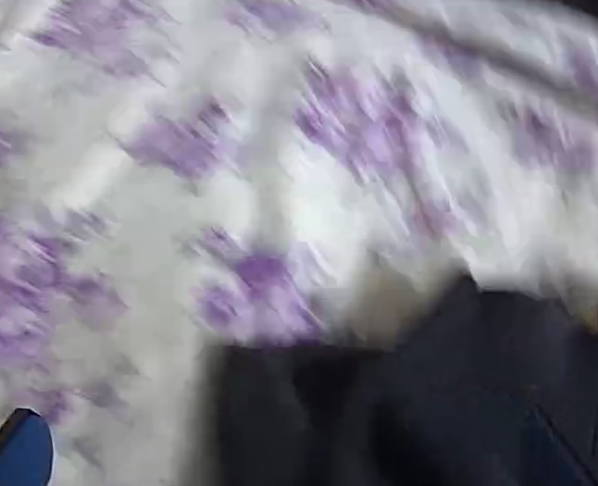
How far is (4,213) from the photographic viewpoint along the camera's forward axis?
0.626ft

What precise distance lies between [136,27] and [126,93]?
0.058 meters

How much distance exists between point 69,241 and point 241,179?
0.065 m

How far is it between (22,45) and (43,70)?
0.113 feet

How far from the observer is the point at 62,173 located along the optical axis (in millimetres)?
204

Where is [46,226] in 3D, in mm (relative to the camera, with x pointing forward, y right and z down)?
(187, -88, -6)

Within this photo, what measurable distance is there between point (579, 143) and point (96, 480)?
0.236 meters

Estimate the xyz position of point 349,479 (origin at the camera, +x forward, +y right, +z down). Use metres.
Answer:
(0.128, 0.012, 0.057)

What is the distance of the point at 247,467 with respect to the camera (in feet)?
0.436

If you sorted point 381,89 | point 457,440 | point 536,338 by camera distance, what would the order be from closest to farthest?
point 457,440, point 536,338, point 381,89

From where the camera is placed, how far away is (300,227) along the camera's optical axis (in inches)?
7.77

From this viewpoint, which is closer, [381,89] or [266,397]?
[266,397]

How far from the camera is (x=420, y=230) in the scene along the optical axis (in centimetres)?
20.6

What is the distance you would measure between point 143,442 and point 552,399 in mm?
117

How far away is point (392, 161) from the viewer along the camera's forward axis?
224mm

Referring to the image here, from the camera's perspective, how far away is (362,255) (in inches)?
7.71

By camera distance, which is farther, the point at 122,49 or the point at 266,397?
the point at 122,49

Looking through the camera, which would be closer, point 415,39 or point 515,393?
point 515,393

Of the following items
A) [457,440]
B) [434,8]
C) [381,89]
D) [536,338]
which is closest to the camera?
[457,440]

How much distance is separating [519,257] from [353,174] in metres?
0.071

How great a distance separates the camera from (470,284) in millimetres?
182

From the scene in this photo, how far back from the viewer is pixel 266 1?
289 mm

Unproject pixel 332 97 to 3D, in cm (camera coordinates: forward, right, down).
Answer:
(24.0, 1.5, -6.2)
